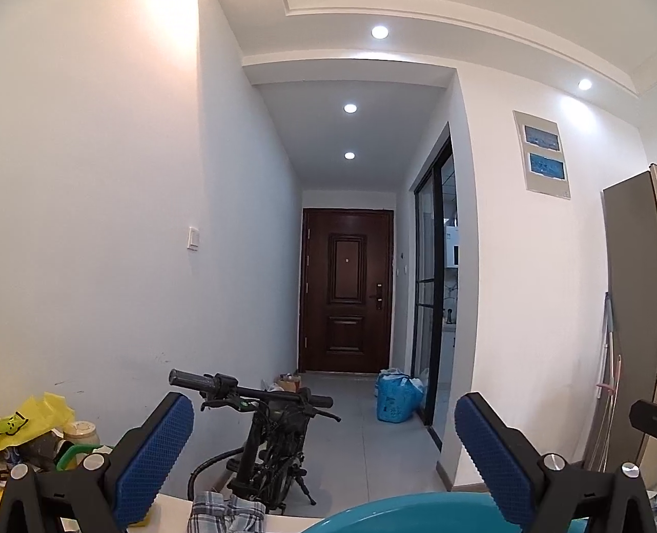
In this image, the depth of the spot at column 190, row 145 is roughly 1.13 metres.
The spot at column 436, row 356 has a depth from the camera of 2.32 metres.
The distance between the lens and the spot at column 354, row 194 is 4.19 metres.
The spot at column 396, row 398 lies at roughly 2.40 metres from the camera.
